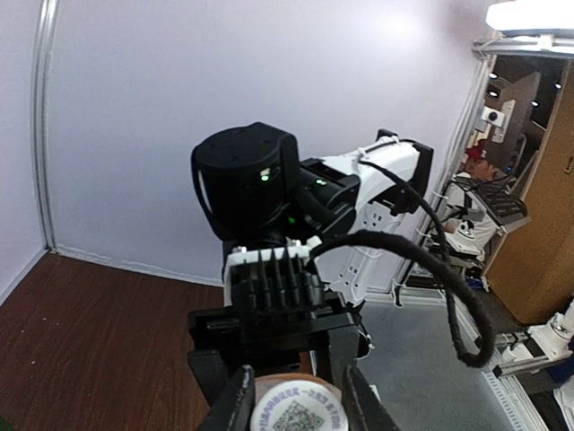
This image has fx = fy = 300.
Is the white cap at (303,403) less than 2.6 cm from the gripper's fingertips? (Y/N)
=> Y
